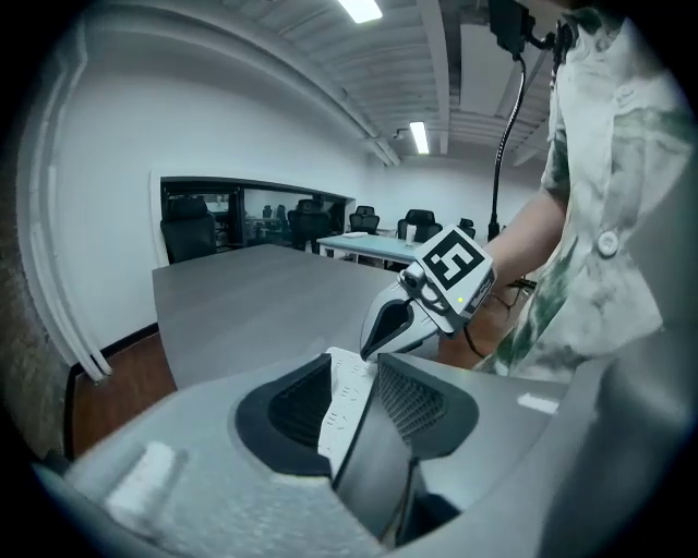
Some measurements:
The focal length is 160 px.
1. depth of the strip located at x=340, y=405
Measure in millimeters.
168mm.
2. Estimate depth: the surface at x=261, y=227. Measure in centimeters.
188.7cm.
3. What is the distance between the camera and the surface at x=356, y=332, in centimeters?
34.0cm.
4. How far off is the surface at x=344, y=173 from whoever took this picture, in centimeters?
275.9cm.
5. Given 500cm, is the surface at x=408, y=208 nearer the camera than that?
Yes.
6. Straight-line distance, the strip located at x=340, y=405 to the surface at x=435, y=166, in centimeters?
409.8cm.
